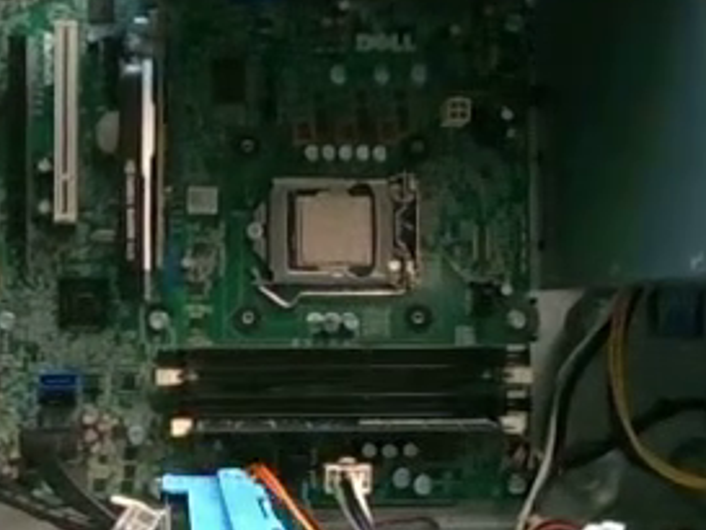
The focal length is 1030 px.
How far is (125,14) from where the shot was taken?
442 millimetres

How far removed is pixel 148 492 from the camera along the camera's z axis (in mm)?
429

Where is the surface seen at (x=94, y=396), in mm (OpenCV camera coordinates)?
(-111, 57, 429)

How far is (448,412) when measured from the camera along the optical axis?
1.478ft

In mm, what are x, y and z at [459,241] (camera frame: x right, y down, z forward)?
(45, -10, 464)

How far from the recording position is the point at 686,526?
47.9 centimetres

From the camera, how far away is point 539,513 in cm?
45.5

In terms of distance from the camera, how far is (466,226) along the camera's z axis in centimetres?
46.5

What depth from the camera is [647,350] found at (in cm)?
49.0

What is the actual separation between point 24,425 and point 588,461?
0.250 meters

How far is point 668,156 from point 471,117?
0.118m

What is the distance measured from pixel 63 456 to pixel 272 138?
16.5cm

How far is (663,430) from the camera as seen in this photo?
487 millimetres

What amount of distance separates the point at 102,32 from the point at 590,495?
0.978ft

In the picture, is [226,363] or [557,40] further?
[557,40]

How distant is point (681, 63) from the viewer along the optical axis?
358 millimetres

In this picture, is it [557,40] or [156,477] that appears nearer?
[156,477]

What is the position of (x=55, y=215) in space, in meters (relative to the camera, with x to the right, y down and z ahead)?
(-0.125, -0.021, 0.418)

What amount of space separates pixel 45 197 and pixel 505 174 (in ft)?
0.664

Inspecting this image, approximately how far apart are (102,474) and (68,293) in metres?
0.080
